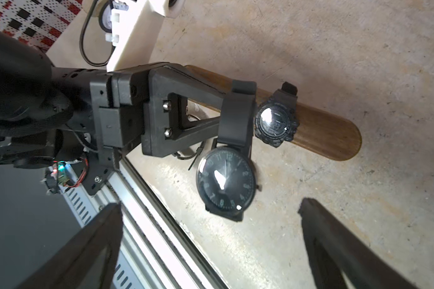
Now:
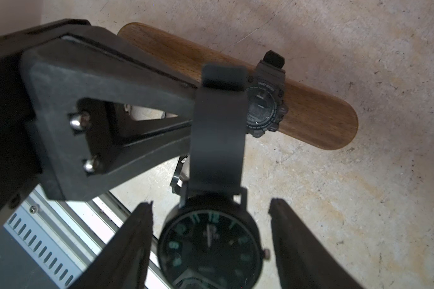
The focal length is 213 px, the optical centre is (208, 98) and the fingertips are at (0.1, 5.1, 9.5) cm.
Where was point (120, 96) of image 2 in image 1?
[188, 93]
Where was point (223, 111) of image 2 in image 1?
[239, 100]
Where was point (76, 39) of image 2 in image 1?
[169, 67]
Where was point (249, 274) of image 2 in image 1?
[247, 198]
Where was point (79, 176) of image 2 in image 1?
[161, 138]
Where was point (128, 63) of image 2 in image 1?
[192, 79]
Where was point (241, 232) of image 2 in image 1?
[244, 168]
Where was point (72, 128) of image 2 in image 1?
[163, 108]
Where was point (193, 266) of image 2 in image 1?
[215, 189]
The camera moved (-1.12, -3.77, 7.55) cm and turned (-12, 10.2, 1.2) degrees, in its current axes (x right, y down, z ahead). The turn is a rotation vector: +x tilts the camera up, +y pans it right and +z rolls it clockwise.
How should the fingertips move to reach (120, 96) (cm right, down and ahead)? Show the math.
Match in image 1: (188, 93)
Lens distortion: small
With the camera's turn undone = (188, 93) rotated by (12, -10.2, -1.2) degrees = (147, 47)
Disparity in y = 47 - 96 = -49 px
Pixels from centre = 47 - 98 = -51 px
Depth = (focal length * move down - pixels from centre * move ahead) / disparity = (213 * (-3.77) - (-51) * 7.55) / (-49) = (-803.01 - (-385.05)) / (-49) = -417.96 / (-49) = 8.5 cm
Right of the camera = (x - centre x) * depth / focal length = (120 - 208) * 8.5 / 213 = -3.5 cm
Down from the camera = (y - centre y) * depth / focal length = (96 - 98) * 8.5 / 213 = -0.1 cm
Offset = (right, down, depth) - fingertips = (-3.5, -0.1, 8.5) - (0.1, 5.1, 9.5) = (-3.6, -5.2, -1.0) cm
Would closing now pinch that exact spot? no
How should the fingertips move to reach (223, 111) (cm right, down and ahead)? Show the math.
Match in image 1: (239, 100)
Lens distortion: small
With the camera's turn undone = (239, 100) rotated by (12, -10.2, -1.2) degrees = (201, 55)
Disparity in y = 55 - 111 = -56 px
Pixels from centre = 55 - 98 = -43 px
Depth = (focal length * move down - pixels from centre * move ahead) / disparity = (213 * (-3.77) - (-43) * 7.55) / (-56) = (-803.01 - (-324.65)) / (-56) = -478.36 / (-56) = 8.5 cm
Right of the camera = (x - centre x) * depth / focal length = (223 - 208) * 8.5 / 213 = 0.6 cm
Down from the camera = (y - centre y) * depth / focal length = (111 - 98) * 8.5 / 213 = 0.5 cm
Offset = (right, down, depth) - fingertips = (0.6, 0.5, 8.5) - (0.1, 5.1, 9.5) = (0.5, -4.6, -1.0) cm
Would closing now pinch that exact spot? no
